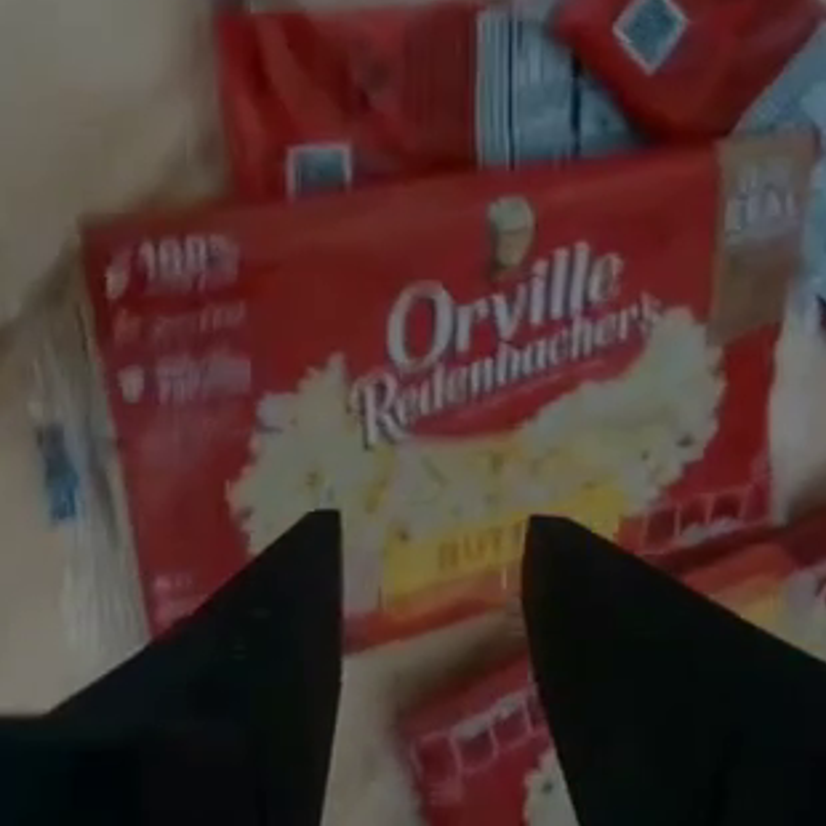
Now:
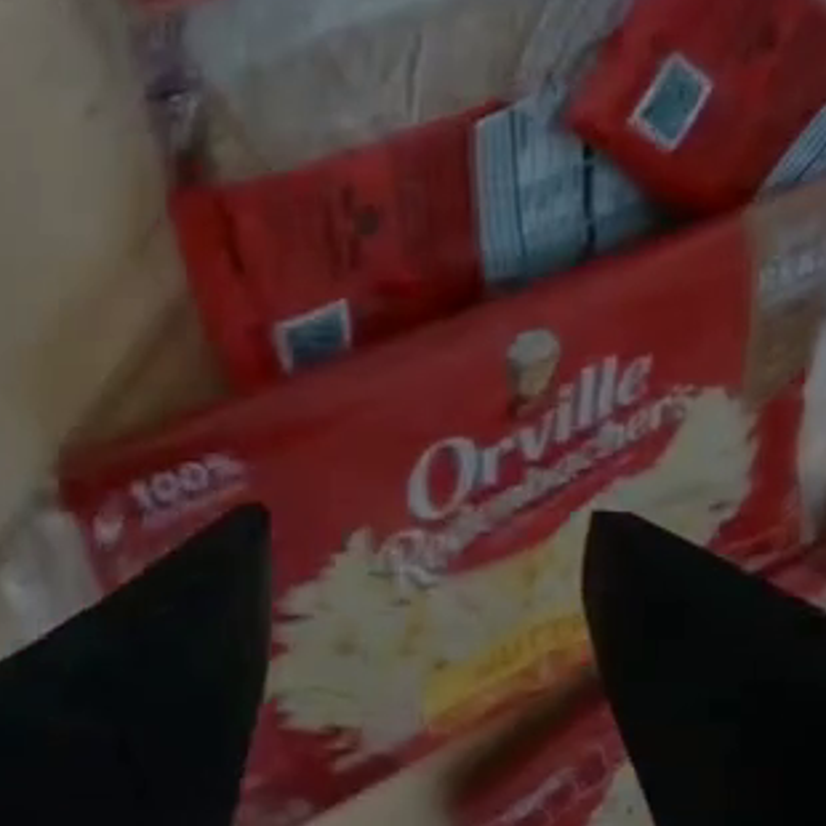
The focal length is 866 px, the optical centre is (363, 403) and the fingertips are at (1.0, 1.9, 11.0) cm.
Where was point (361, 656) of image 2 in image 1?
[326, 496]
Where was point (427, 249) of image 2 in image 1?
[428, 117]
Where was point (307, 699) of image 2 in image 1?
[270, 525]
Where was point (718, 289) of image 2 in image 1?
[687, 209]
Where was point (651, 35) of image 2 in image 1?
out of view
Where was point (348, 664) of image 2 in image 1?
[313, 499]
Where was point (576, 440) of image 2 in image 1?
[548, 327]
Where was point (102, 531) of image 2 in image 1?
[110, 280]
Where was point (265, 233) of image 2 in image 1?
[288, 62]
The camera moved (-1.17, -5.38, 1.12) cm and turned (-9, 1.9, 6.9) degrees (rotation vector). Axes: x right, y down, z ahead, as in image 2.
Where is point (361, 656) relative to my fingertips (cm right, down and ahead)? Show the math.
Match in image 1: (326, 496)
Lens distortion: small
With the camera's turn undone = (326, 496) rotated by (9, -1.9, -6.9) degrees = (301, 365)
Disparity in y = 365 - 656 = -291 px
Pixels from centre = 365 - 403 = -38 px
Depth = (focal length * move down - pixels from centre * move ahead) / disparity = (866 * (-5.38) - (-38) * 1.12) / (-291) = (-4659.08 - (-42.56)) / (-291) = -4616.52 / (-291) = 15.9 cm
Right of the camera = (x - centre x) * depth / focal length = (361 - 363) * 15.9 / 866 = 0.0 cm
Down from the camera = (y - centre y) * depth / focal length = (656 - 403) * 15.9 / 866 = 4.6 cm
Offset = (right, down, depth) - fingertips = (0.0, 4.6, 15.9) - (1.0, 1.9, 11.0) = (-1.0, 2.7, 4.9) cm
Would the fingertips close on that exact spot? no
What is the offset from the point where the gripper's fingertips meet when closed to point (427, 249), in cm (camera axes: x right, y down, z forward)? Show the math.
Match in image 1: (428, 117)
Lens distortion: small
With the camera's turn undone = (428, 117) rotated by (9, -1.9, -6.9) degrees = (357, -47)
Disparity in y = -47 - 249 = -296 px
Pixels from centre = -47 - 403 = -450 px
Depth = (focal length * move down - pixels from centre * move ahead) / disparity = (866 * (-5.38) - (-450) * 1.12) / (-296) = (-4659.08 - (-504)) / (-296) = -4155.08 / (-296) = 14.0 cm
Right of the camera = (x - centre x) * depth / focal length = (427 - 363) * 14.0 / 866 = 1.0 cm
Down from the camera = (y - centre y) * depth / focal length = (249 - 403) * 14.0 / 866 = -2.5 cm
Offset = (right, down, depth) - fingertips = (1.0, -2.5, 14.0) - (1.0, 1.9, 11.0) = (0.0, -4.4, 3.0) cm
Would the fingertips close on that exact spot? no
